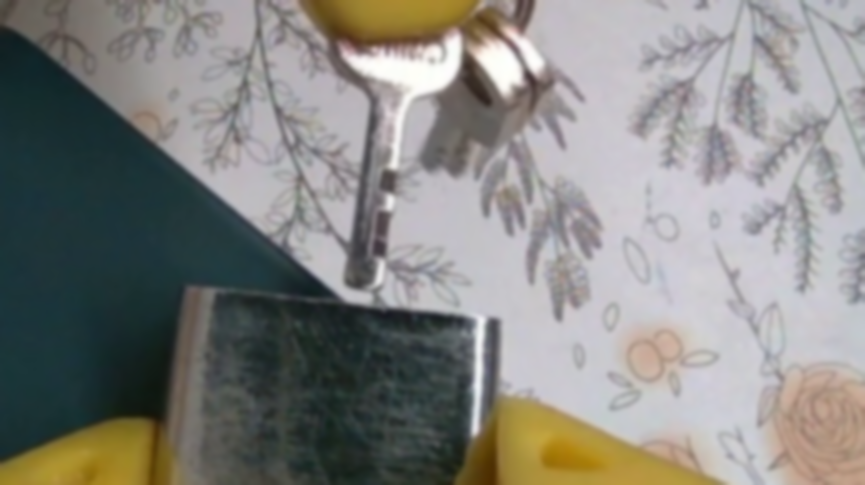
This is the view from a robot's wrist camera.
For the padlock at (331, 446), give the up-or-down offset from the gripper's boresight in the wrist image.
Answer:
Up: 0.010 metres.
